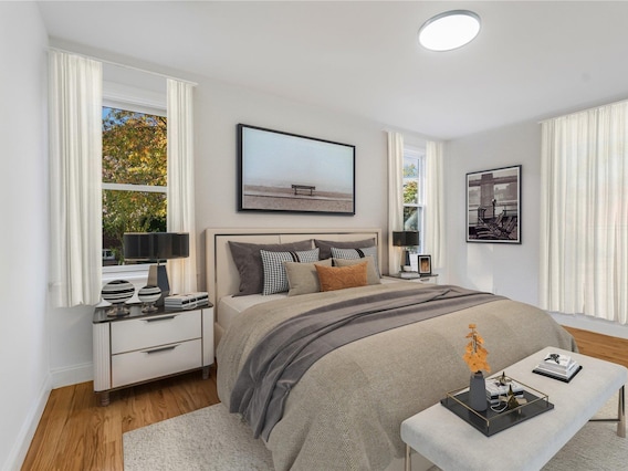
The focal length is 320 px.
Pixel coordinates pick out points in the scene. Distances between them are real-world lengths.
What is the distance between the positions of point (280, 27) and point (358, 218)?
2.38 m

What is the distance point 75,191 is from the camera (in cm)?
251

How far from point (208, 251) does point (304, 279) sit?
36.5 inches

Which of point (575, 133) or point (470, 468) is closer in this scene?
point (470, 468)

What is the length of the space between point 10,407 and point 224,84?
285cm

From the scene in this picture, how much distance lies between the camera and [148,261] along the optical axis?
2.96m

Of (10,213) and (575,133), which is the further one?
(575,133)

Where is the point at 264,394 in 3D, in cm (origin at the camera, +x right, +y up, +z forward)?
(-24, -78, 160)

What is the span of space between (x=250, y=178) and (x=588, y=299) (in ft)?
13.3

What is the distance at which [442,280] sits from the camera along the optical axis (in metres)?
5.03

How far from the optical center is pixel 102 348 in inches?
88.1

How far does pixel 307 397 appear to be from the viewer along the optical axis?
4.48 feet

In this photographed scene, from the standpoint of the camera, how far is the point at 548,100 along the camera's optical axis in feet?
11.4

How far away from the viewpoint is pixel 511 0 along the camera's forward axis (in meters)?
1.96

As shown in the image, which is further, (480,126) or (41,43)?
(480,126)

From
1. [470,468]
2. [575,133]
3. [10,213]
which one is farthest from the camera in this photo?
[575,133]

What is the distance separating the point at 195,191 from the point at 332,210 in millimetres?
1552

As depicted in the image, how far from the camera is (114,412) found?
220cm

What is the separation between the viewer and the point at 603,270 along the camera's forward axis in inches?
137

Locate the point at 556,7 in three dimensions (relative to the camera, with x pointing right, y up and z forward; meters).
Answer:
(1.56, 1.46, 2.01)

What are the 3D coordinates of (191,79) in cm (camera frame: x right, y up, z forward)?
(-112, 145, 305)

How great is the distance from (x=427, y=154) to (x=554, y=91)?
70.1 inches

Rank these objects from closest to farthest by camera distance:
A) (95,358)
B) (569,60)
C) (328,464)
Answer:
(328,464) → (95,358) → (569,60)
